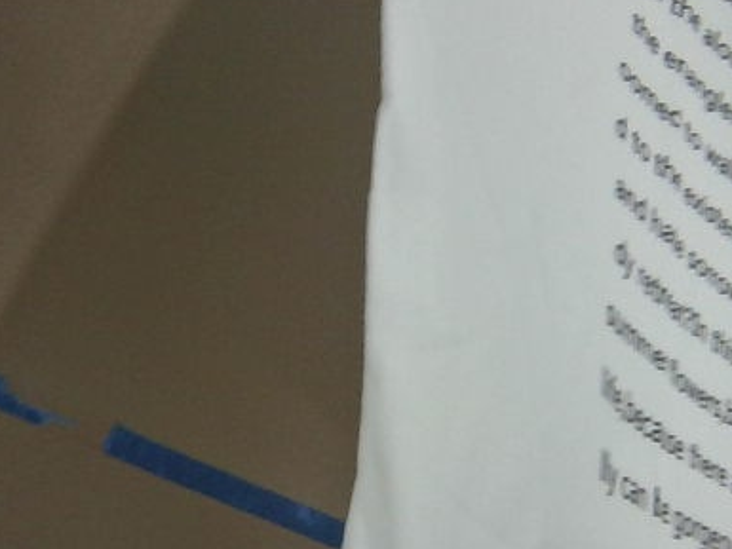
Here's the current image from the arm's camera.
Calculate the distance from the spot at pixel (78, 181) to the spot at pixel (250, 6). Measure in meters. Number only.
0.083
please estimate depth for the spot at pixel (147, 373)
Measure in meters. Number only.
0.293
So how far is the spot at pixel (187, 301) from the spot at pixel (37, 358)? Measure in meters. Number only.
0.052
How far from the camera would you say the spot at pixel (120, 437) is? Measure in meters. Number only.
0.290
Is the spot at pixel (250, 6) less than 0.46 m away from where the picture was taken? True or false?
true
